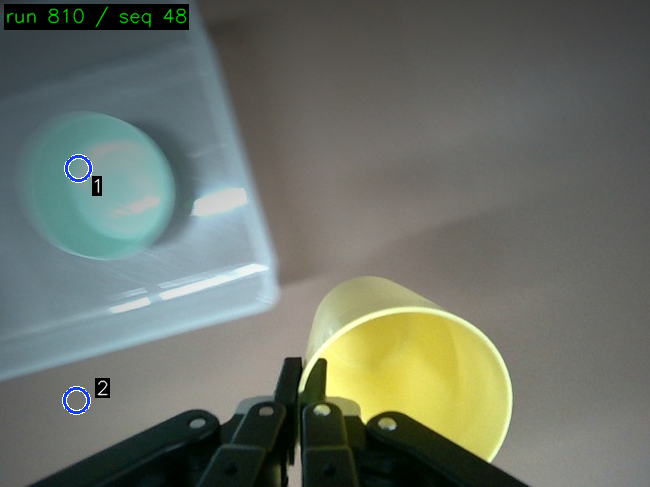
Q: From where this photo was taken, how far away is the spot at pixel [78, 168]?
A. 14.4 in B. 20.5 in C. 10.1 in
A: A.
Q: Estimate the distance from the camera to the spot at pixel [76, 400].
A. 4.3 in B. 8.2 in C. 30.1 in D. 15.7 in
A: D.
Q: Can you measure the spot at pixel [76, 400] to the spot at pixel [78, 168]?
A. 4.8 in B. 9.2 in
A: B.
